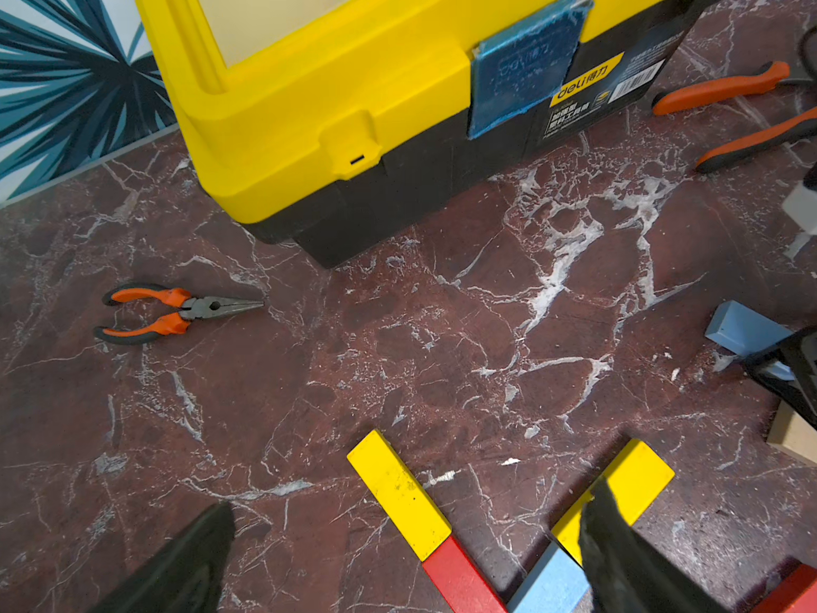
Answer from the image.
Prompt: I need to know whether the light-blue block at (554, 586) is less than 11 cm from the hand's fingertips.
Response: nope

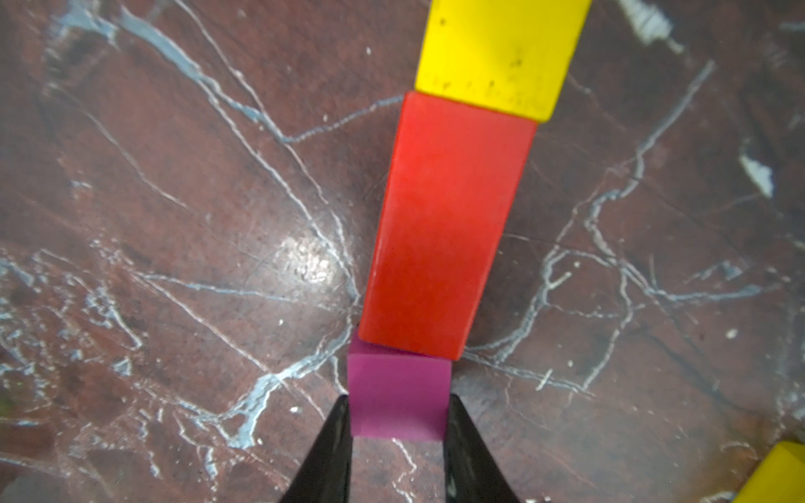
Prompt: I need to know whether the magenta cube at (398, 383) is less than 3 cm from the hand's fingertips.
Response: yep

